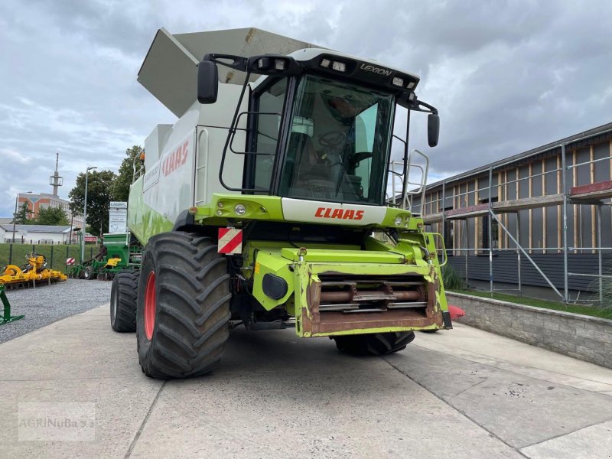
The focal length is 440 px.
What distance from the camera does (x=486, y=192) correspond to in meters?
14.1

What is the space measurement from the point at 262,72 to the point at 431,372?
11.7 ft

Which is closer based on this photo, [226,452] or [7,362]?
[226,452]

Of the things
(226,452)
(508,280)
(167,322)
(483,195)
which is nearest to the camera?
(226,452)

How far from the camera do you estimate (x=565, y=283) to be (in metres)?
7.98

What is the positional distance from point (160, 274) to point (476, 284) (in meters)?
11.6

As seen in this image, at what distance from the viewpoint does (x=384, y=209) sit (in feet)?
14.9

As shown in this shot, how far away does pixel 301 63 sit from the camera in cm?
402

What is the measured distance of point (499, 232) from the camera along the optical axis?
1316 centimetres

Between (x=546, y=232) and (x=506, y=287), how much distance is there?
5.92 feet

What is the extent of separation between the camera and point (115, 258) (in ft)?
65.3

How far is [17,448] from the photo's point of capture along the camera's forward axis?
9.08 ft

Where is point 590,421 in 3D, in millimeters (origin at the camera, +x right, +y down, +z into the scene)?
(2287, 1548, 3545)

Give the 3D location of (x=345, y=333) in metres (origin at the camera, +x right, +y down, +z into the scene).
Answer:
(0.32, 0.83, 3.55)

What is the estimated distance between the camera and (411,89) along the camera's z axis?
15.0 feet

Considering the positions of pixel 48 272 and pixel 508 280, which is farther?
pixel 48 272

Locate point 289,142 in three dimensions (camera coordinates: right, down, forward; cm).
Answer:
(-16, -82, 416)

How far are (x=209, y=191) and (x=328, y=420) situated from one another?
249 cm

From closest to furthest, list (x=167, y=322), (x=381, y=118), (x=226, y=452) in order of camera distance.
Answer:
(x=226, y=452) < (x=167, y=322) < (x=381, y=118)

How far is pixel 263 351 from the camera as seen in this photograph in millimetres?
5660

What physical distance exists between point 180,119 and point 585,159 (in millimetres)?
9484

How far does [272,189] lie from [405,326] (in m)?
1.71

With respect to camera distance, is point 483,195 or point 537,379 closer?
point 537,379
